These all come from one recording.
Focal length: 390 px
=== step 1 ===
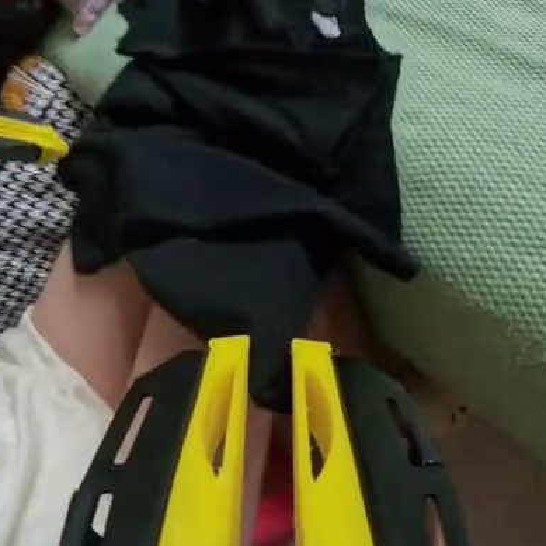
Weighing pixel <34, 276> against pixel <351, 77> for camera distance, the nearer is pixel <351, 77>.
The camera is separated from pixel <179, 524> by 6.0cm.
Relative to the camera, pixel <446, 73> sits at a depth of 33.0cm.
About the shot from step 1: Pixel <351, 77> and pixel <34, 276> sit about 77.0cm from each other.
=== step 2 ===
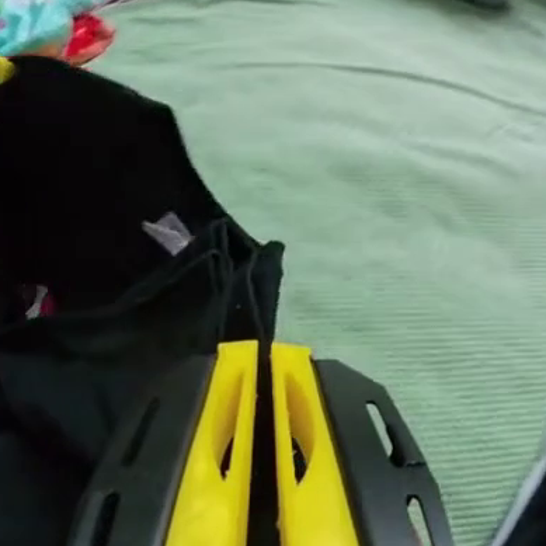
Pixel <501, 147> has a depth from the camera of 46.4cm.
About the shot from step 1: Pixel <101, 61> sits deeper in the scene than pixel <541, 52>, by 34.9cm.
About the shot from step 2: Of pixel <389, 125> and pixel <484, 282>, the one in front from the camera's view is pixel <484, 282>.
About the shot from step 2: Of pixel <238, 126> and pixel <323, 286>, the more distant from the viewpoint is pixel <238, 126>.
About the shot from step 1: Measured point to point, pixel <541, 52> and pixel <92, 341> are 51.5cm apart.
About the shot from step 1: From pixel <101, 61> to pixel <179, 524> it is 79.0cm.
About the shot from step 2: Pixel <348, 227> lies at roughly 40.0cm from the camera.
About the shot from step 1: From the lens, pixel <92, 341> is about 36.2cm away.
